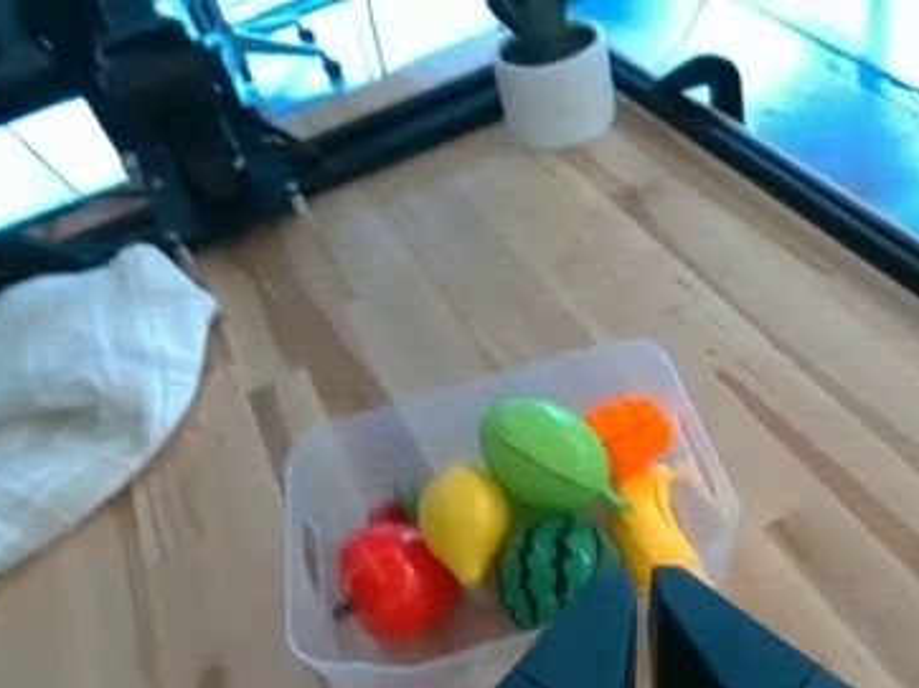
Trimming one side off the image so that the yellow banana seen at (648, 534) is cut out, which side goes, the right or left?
Right.

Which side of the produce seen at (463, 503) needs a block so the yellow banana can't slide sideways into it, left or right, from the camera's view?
Right.

